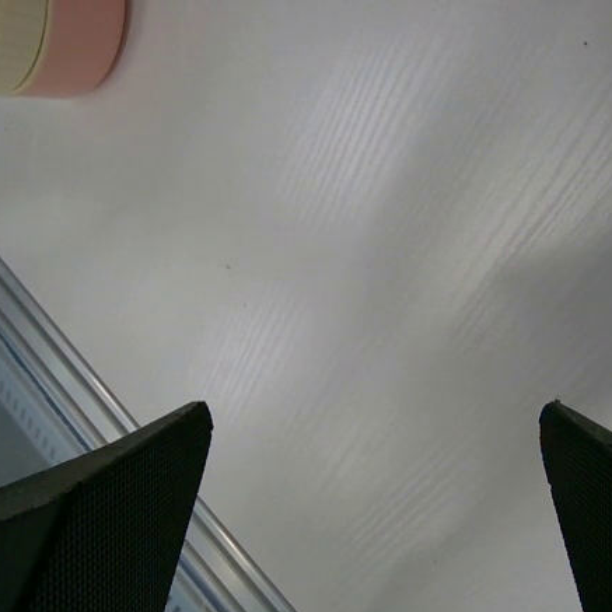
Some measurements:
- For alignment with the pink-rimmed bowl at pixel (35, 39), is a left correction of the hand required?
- Yes.
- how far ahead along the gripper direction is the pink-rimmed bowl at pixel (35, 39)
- About 18.4 centimetres along the axis.
